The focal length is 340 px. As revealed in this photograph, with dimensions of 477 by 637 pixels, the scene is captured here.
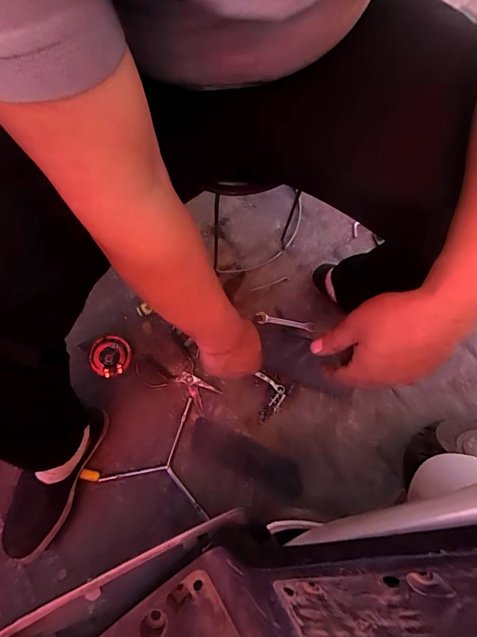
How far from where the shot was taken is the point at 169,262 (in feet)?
0.97

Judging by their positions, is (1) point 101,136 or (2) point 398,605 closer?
(1) point 101,136

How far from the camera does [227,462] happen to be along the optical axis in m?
0.71

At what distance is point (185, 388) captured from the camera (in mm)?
746

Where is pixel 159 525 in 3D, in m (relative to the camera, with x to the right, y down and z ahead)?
(-0.152, 0.393, 0.662)

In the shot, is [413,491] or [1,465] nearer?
[413,491]

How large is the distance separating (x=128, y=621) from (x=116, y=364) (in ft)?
1.43

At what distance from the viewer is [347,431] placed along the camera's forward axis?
74.5cm

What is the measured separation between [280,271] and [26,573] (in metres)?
0.79

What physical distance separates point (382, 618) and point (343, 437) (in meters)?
0.51

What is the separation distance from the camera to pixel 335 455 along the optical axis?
2.401 feet

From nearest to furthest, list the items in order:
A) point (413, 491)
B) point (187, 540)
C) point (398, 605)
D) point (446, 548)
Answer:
1. point (446, 548)
2. point (398, 605)
3. point (187, 540)
4. point (413, 491)

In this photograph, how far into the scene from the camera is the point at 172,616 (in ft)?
1.12

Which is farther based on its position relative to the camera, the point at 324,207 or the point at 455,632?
the point at 324,207

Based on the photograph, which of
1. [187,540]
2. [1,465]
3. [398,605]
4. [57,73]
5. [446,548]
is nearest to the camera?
[57,73]

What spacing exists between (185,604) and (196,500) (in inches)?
13.13

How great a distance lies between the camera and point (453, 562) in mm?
203

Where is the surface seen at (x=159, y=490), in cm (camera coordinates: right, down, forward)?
(-15.8, 34.0, 68.3)

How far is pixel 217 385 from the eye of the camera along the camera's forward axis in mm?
743

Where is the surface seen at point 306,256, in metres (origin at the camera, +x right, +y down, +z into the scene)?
(0.167, -0.153, 0.834)

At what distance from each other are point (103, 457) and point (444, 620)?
62.3cm

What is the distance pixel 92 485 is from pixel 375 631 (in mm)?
584

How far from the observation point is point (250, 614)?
0.36m
